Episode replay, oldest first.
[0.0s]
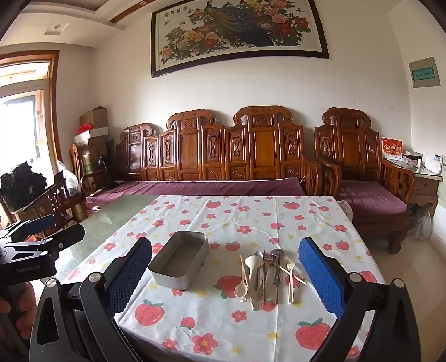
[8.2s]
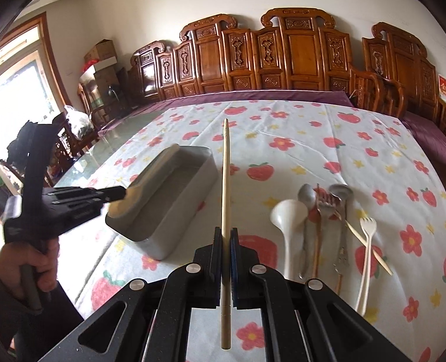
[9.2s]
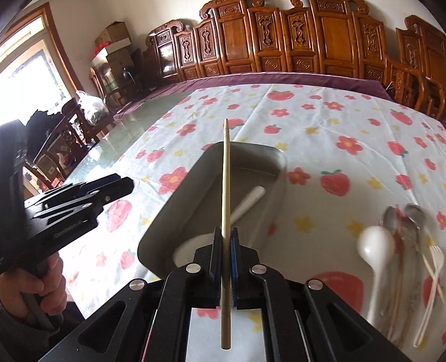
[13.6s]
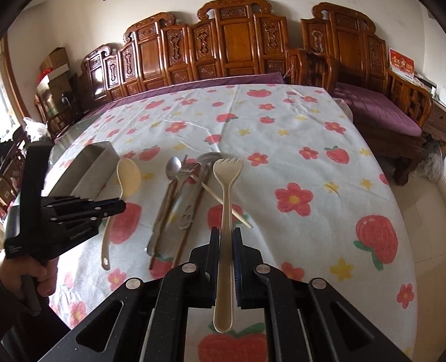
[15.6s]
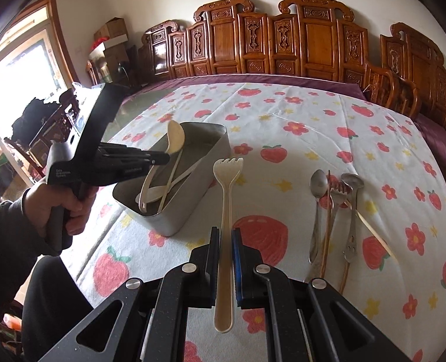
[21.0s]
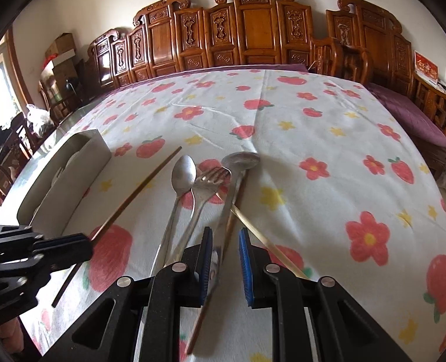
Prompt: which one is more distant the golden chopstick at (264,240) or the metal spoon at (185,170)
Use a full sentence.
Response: For the golden chopstick at (264,240) versus the metal spoon at (185,170), the deeper object is the metal spoon.

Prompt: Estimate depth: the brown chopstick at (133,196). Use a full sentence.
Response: The brown chopstick at (133,196) lies at roughly 0.20 m from the camera.

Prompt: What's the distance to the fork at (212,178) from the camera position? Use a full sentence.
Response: The distance from the camera to the fork at (212,178) is 0.18 m.

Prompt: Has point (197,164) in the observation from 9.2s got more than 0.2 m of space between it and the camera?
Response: Yes.

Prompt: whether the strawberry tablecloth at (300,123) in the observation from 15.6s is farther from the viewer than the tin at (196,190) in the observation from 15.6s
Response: Yes.

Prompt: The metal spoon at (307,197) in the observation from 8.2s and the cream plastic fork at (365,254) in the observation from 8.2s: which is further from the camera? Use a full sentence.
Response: Between the metal spoon at (307,197) in the observation from 8.2s and the cream plastic fork at (365,254) in the observation from 8.2s, the object deeper in the scene is the metal spoon.

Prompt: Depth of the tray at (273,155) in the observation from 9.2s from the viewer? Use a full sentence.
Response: The tray at (273,155) in the observation from 9.2s appears at a camera distance of 0.24 m.

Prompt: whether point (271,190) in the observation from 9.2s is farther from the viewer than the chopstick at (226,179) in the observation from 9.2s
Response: Yes.

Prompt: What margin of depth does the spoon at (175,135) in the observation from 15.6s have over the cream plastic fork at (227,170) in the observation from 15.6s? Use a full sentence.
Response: The depth gap between the cream plastic fork at (227,170) in the observation from 15.6s and the farther spoon at (175,135) in the observation from 15.6s is 0.11 m.

